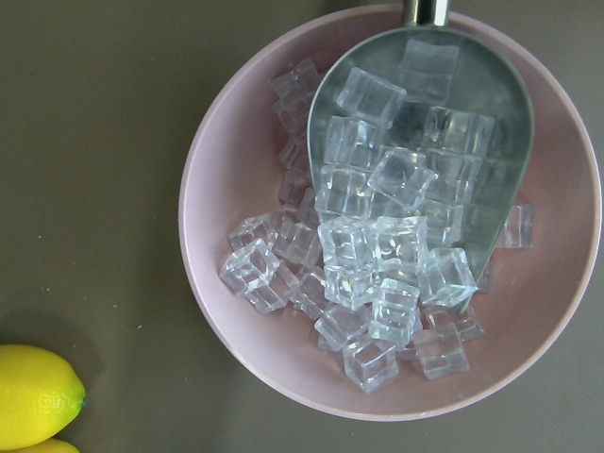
Operator: What's the z-distance of the spot at (130, 252) from the camera? I need it in meters.
Robot: 0.323 metres.
Operator: The spot at (43, 360) is how far from the camera? I need it in meters.
Robot: 0.305 metres.
Operator: which is nearer, the spot at (437, 193) or the spot at (484, 295)
Robot: The spot at (437, 193).
Operator: Measure the spot at (484, 295) to the spot at (376, 300), straight line. I need it in meters.
Robot: 0.081 metres.
Operator: Range to the spot at (376, 300)? I need it in meters.
Robot: 0.230 metres.
Operator: What distance separates the spot at (147, 238) from the camera? I need it in meters.
Robot: 0.321 metres.
